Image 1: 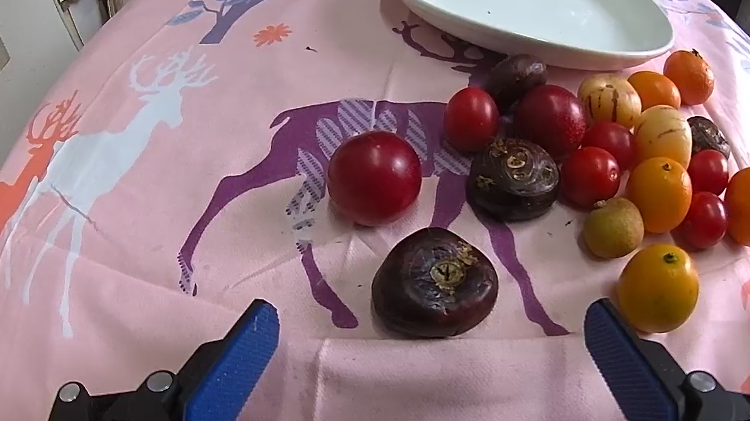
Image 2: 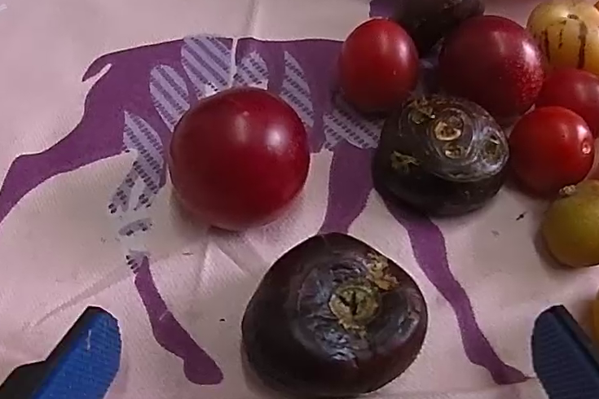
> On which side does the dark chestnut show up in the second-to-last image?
right
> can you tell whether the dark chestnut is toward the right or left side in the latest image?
right
